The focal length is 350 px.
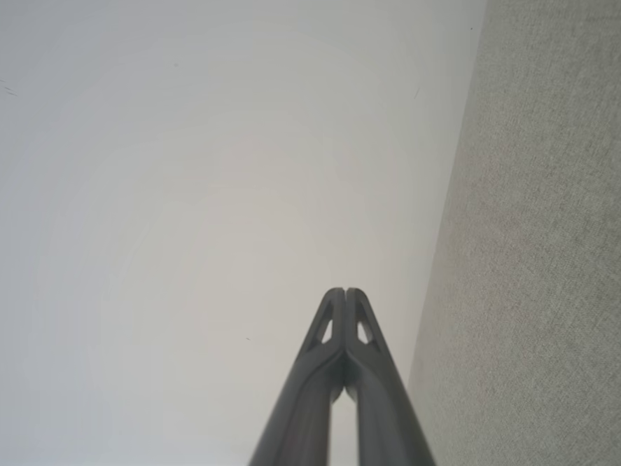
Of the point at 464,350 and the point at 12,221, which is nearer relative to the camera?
the point at 464,350

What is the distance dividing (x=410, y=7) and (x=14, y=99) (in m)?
0.516

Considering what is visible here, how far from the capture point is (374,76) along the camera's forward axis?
46.7 centimetres

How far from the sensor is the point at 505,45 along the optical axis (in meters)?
0.245

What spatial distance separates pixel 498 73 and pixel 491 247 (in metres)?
0.134

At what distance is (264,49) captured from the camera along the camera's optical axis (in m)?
0.458

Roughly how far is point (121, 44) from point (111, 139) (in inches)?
4.64

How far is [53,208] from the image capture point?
511 millimetres

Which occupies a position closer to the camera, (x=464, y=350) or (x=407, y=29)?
(x=464, y=350)

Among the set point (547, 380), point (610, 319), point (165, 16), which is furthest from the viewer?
point (165, 16)

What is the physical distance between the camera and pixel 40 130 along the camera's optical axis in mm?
469

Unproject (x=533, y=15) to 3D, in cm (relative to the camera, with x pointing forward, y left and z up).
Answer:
(20.8, -14.2, 14.0)

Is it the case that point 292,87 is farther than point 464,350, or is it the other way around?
point 292,87

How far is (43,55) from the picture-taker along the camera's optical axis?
0.437 metres

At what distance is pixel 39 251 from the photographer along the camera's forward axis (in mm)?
539

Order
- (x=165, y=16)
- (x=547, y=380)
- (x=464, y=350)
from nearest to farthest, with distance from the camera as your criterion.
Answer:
(x=547, y=380) < (x=464, y=350) < (x=165, y=16)

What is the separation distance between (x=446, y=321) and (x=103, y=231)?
0.486 meters

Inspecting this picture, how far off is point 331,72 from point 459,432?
1.464 ft

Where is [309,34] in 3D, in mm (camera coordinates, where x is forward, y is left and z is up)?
(451, 0, 256)

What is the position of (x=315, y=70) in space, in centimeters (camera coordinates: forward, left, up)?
(46.6, -0.7, 21.6)

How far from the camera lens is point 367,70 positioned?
0.465m

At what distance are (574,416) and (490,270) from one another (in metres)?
0.114

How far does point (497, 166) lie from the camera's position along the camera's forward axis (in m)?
0.250
